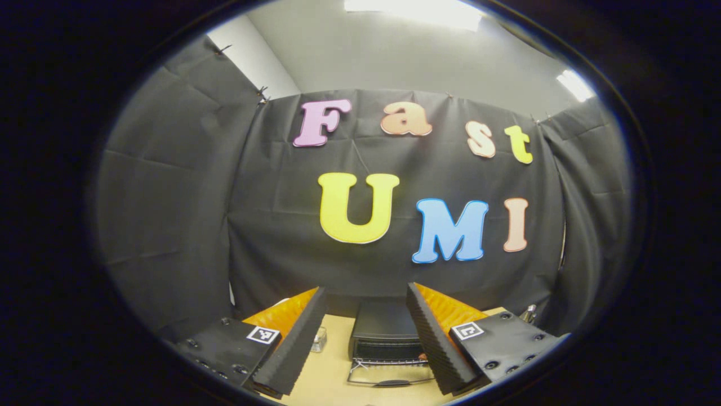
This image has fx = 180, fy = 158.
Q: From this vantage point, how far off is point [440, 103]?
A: The distance between the lens and point [440, 103] is 0.791m.
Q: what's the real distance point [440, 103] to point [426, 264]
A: A string stretched from point [440, 103] to point [426, 264] would measure 0.961m.
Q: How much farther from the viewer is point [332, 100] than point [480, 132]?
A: Measured from the camera, point [332, 100] sits behind point [480, 132] by 0.138m.
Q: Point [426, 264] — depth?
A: Point [426, 264] appears at a camera distance of 0.709m.
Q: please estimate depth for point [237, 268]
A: From the lens, point [237, 268] is about 0.771m away.
